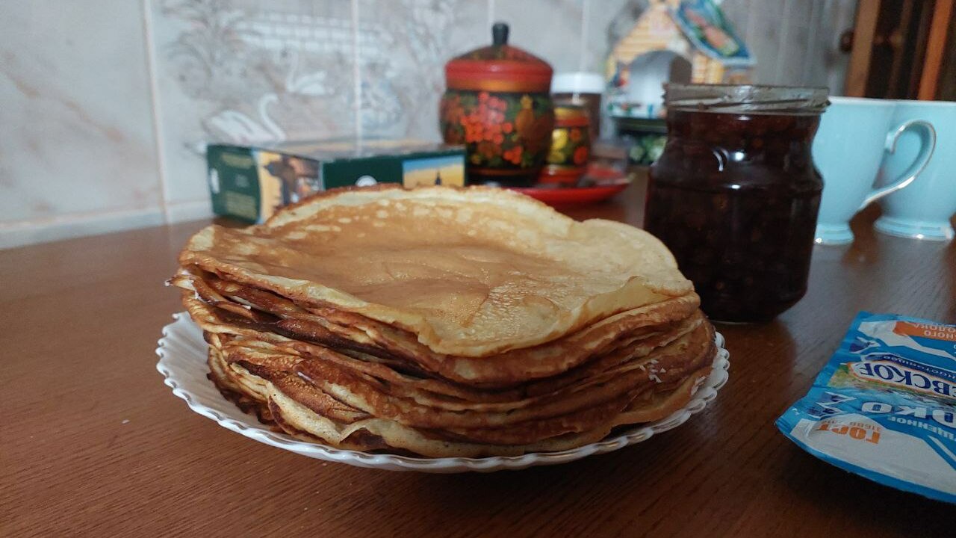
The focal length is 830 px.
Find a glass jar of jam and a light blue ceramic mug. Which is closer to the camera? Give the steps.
Glass jar of jam: pixel (738, 193), depth ≈ 40.5 cm
Light blue ceramic mug: pixel (863, 160), depth ≈ 59.7 cm
Compare the depths: 40.5 < 59.7
Answer: glass jar of jam
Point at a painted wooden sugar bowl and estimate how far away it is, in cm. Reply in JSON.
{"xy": [498, 111], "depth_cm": 69.1}
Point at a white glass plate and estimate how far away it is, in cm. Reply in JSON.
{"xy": [222, 412], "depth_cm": 28.3}
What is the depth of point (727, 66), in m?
0.916
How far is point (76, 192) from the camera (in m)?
0.584
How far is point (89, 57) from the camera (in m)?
0.565
